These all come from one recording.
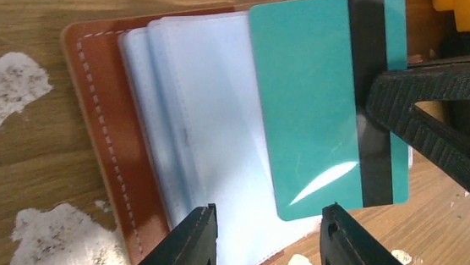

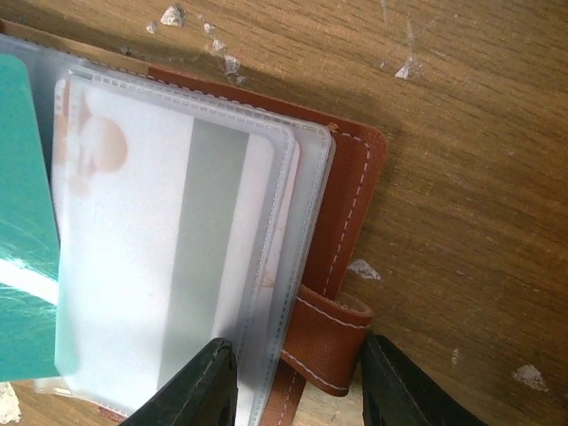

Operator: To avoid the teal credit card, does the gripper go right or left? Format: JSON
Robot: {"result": "right"}
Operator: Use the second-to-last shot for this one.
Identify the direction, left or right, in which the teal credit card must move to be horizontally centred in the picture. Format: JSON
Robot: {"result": "left"}
